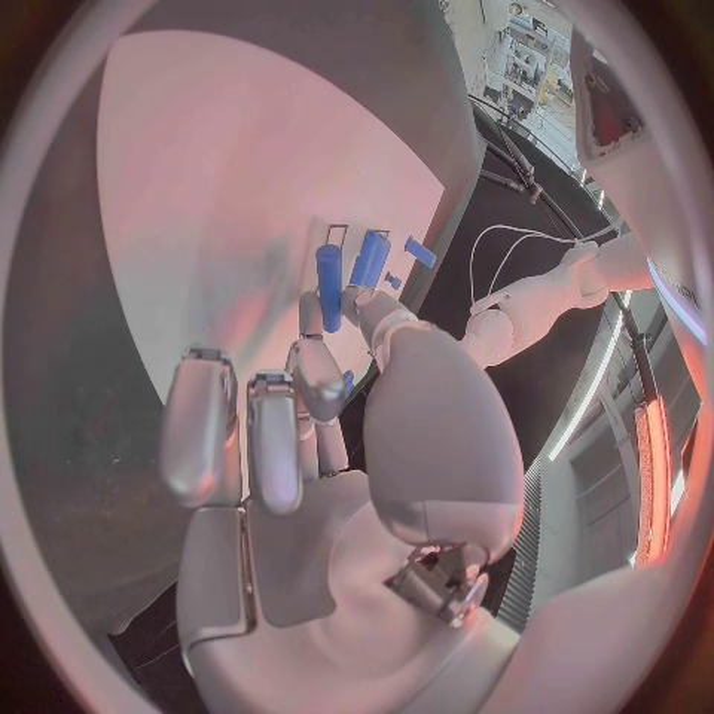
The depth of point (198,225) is 6.5 centimeters.
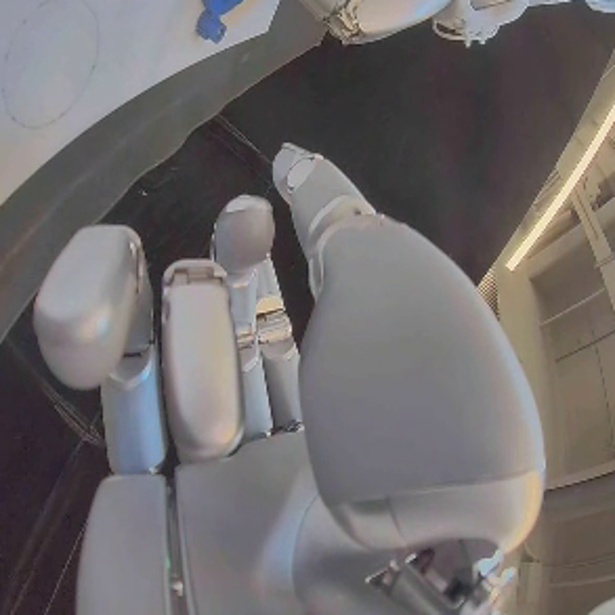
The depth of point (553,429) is 165.8 centimeters.
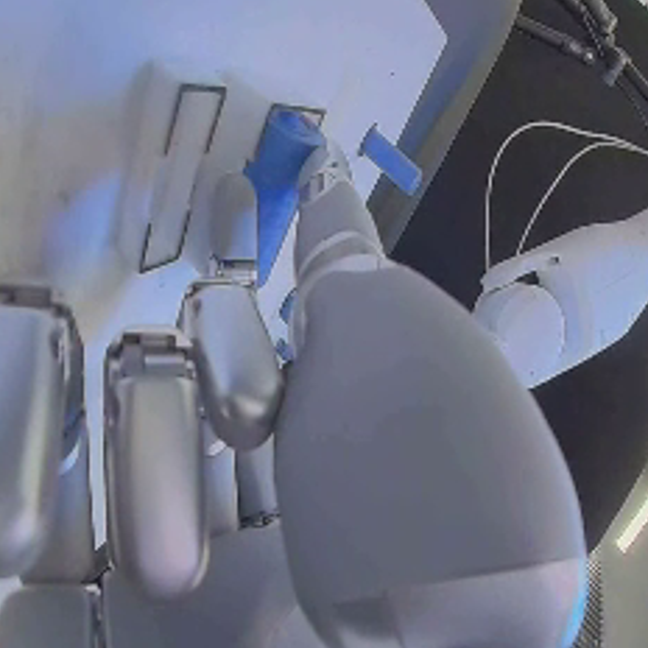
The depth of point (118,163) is 9.6 centimeters.
